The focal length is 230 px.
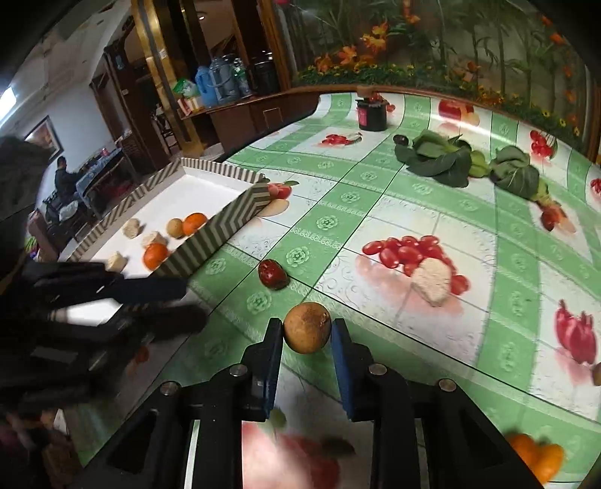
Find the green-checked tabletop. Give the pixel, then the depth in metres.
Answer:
[376, 211], 0.226 metres

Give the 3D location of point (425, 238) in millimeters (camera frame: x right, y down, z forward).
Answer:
(114, -27, 191)

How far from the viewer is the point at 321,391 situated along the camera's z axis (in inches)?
5.18

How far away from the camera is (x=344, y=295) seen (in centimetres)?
17.3

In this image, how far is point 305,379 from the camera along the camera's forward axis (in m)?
0.14

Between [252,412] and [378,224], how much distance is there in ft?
0.64

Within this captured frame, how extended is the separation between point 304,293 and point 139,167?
13.691 feet

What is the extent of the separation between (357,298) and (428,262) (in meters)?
0.06

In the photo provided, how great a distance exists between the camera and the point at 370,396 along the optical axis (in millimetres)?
67

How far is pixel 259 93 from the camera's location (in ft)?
3.76

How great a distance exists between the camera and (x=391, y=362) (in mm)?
135

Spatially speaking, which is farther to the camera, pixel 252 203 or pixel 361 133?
pixel 361 133

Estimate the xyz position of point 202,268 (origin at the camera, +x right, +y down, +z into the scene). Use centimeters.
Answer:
(-10.2, 0.0, 22.2)

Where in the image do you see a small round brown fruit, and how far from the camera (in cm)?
(307, 328), 10.8 cm

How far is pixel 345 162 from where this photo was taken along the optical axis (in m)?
0.30

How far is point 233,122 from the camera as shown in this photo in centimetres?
130.2

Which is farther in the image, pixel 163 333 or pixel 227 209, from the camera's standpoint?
pixel 227 209

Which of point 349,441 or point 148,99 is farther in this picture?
point 148,99

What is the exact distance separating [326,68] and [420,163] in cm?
119.4
